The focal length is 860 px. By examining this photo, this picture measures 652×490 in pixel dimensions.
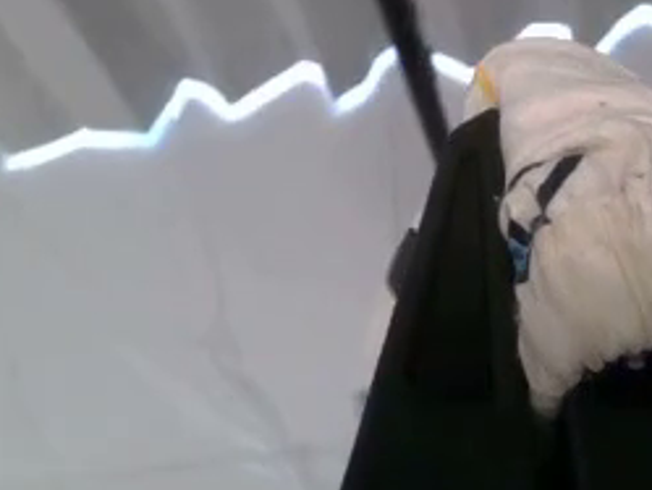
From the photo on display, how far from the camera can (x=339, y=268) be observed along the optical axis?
1231mm

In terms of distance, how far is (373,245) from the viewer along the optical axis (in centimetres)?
123.3

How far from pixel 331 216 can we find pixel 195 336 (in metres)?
0.26

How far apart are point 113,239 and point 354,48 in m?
0.48

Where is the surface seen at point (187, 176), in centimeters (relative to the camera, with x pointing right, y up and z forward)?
(-21.6, 10.8, 138.3)

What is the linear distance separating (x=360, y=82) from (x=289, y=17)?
156mm

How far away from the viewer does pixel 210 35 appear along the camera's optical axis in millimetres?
1365

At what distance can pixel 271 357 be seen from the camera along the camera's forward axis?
3.907ft

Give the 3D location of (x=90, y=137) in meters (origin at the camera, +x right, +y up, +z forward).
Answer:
(-0.392, 0.182, 1.483)

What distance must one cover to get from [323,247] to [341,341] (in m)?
0.15

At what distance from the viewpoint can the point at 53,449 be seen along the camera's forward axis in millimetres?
1206

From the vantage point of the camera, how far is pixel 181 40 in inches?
54.85

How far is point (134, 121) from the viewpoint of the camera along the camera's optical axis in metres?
1.45

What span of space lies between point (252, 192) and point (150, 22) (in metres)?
0.32

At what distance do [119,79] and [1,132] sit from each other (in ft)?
0.79

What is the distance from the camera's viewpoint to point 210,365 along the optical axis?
1208 mm

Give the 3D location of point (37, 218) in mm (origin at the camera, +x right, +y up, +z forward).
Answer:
(-450, 44, 1415)

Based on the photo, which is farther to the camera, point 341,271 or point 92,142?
point 92,142

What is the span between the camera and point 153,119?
1.46 meters
